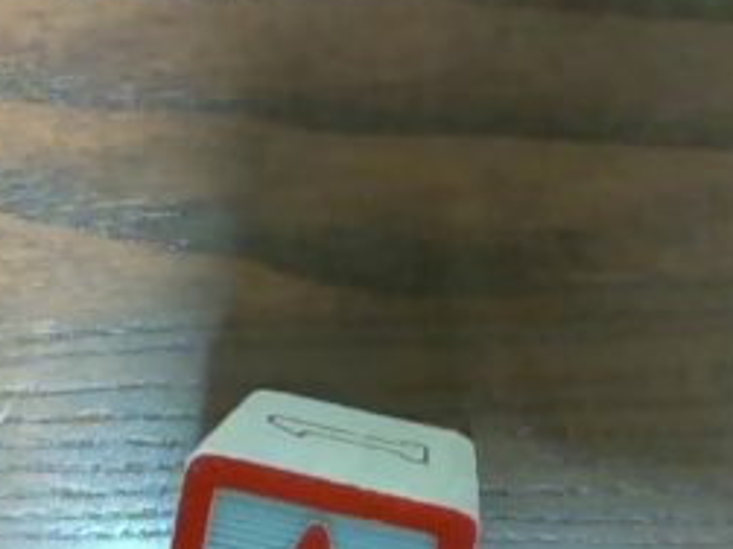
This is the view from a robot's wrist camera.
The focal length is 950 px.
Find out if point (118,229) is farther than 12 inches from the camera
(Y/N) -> N
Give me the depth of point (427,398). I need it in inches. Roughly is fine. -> about 5 inches
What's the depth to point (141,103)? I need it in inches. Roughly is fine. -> about 5 inches
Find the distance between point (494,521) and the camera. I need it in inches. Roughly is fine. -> about 5 inches
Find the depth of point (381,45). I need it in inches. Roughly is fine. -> about 5 inches
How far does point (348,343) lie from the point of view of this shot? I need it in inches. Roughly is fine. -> about 5 inches
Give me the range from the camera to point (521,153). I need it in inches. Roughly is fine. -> about 5 inches
